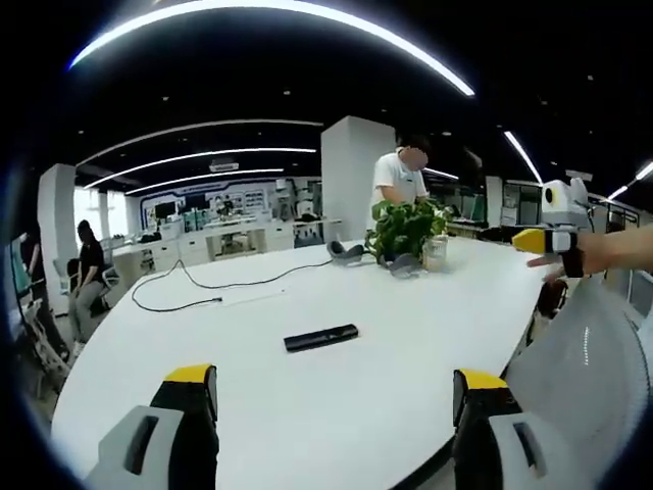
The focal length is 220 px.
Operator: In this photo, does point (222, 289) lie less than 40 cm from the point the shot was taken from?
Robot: no
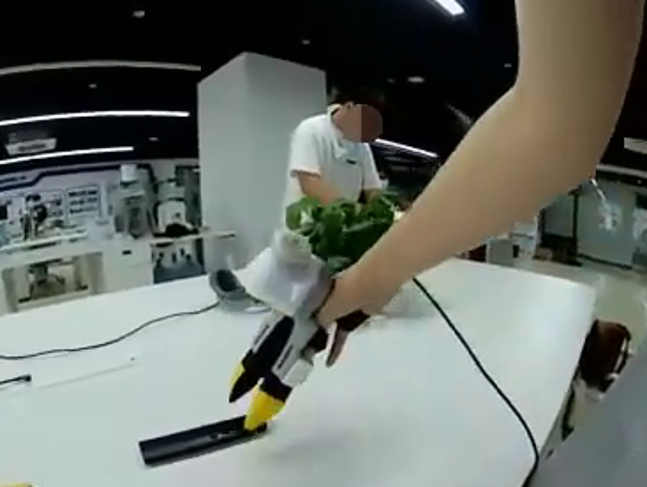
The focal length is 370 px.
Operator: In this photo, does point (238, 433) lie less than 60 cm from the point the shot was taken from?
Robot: yes
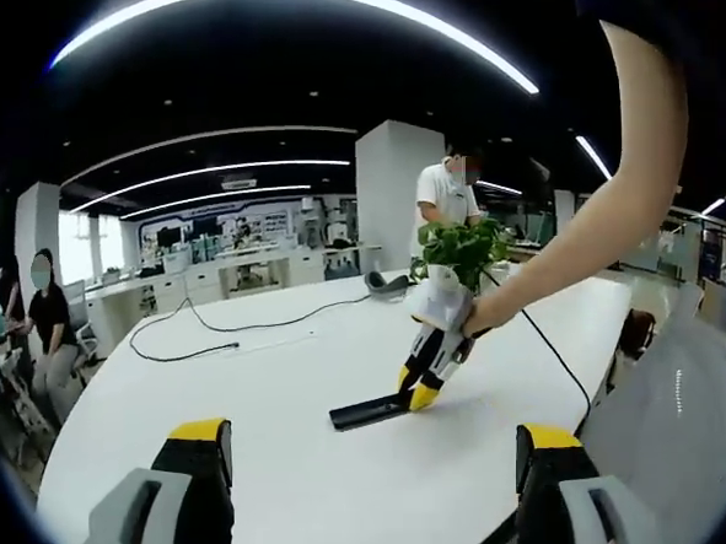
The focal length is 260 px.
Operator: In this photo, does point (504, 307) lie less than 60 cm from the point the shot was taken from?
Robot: yes
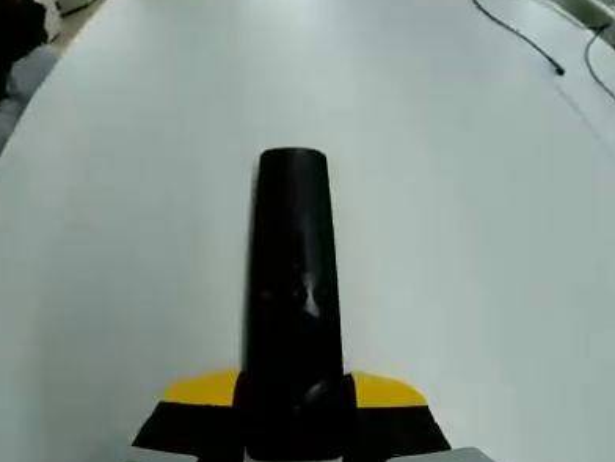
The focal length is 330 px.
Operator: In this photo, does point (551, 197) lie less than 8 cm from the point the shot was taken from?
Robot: no
